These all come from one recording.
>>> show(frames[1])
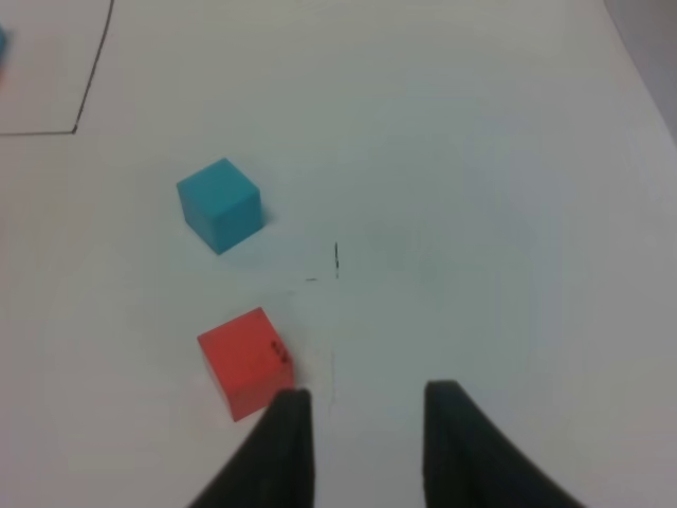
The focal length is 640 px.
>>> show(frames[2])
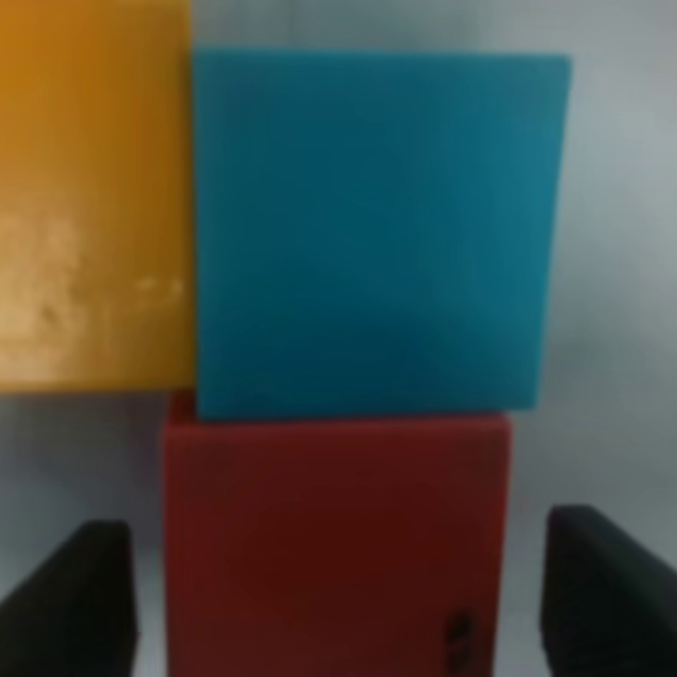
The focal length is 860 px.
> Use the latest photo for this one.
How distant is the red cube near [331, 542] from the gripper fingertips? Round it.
Approx. 2 centimetres
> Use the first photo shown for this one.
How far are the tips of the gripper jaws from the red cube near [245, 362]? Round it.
Approx. 24 centimetres
